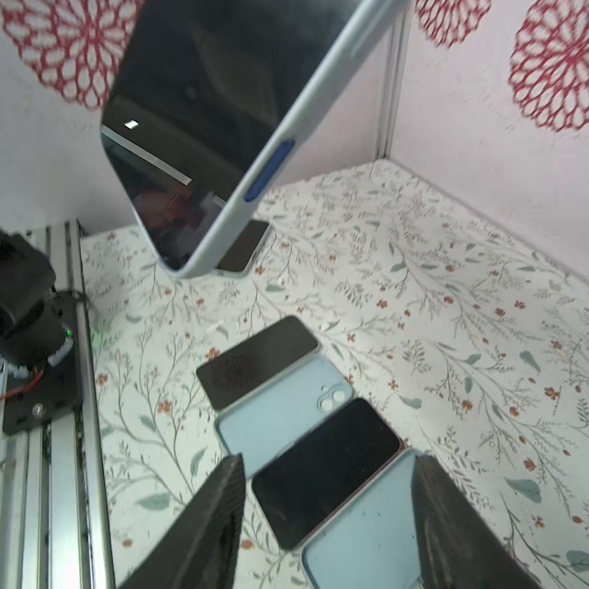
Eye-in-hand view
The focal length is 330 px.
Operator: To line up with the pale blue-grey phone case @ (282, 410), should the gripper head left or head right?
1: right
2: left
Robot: 2: left
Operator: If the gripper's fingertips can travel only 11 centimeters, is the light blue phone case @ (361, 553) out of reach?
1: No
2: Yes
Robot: 2: Yes
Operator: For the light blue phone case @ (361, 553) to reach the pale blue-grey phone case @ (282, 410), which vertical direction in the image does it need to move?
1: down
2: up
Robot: 2: up
